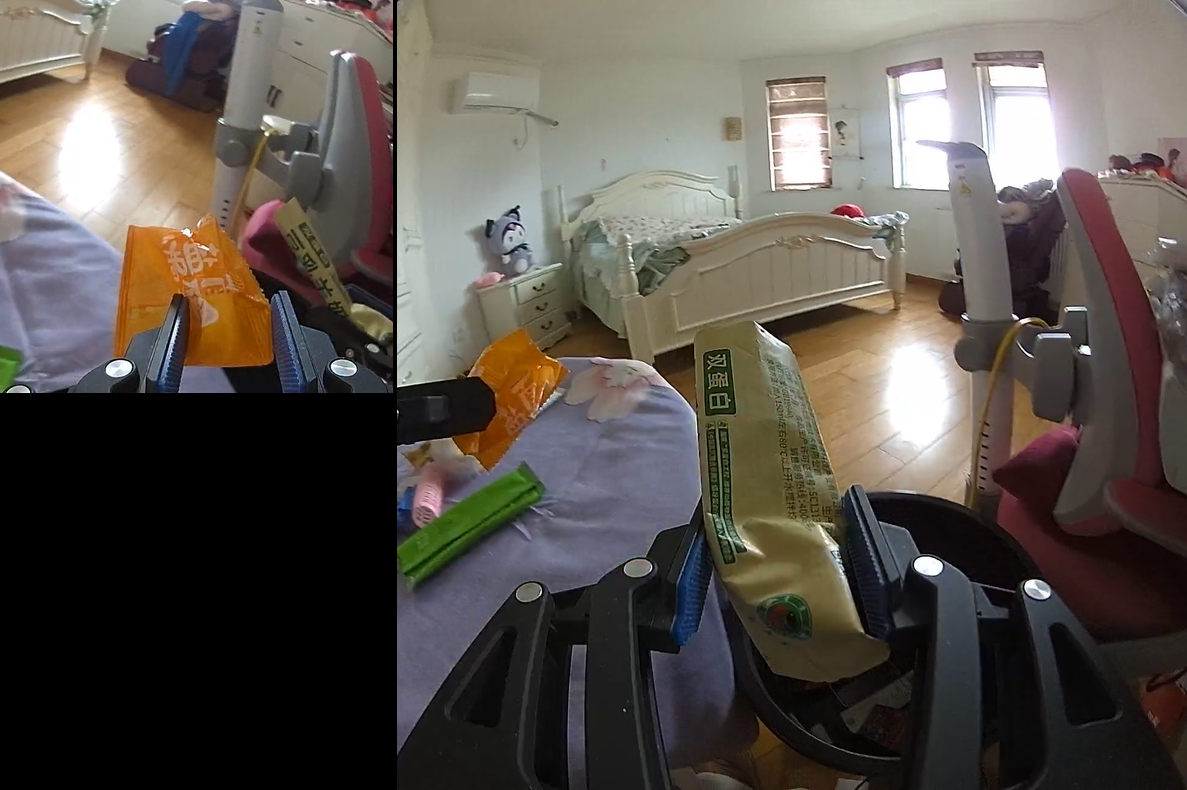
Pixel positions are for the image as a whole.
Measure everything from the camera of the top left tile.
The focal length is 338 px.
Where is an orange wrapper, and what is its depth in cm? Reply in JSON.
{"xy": [190, 291], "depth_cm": 12.4}
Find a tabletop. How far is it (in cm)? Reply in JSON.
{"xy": [48, 265], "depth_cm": 23.3}
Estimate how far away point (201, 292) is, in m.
0.12
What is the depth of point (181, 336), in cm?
10.0
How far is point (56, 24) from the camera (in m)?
1.61
